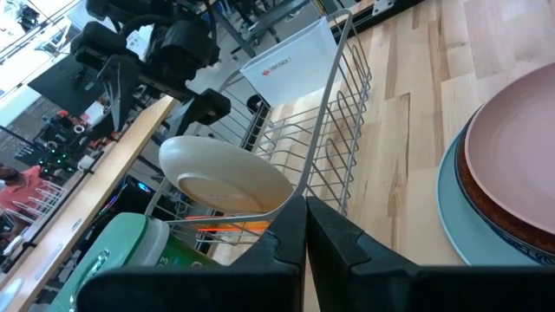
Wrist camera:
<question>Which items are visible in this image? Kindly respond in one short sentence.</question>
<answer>A dark gripper, a wire rack, a cream dish, a stack of round dishes, a white box, a green and white object, black robotic equipment and a person in red are visible.</answer>
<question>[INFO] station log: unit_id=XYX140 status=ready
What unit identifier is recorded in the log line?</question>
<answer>XYX140</answer>
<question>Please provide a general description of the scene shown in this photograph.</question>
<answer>The view looks past a dark gripper onto a light wooden work surface holding a metal wire rack and a stack of round dishes. A cream-coloured dish rests in the rack, and a green and white object lies near the lower left. In the background there is a cluttered workspace with black robotic equipment and a person in red clothing.</answer>
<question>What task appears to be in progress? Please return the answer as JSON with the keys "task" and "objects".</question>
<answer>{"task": "handling dishes at a wire rack, possibly loading or unloading it", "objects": ["wire rack", "cream dish", "stack of round dishes"]}</answer>
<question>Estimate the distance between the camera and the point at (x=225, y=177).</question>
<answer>0.33 meters.</answer>
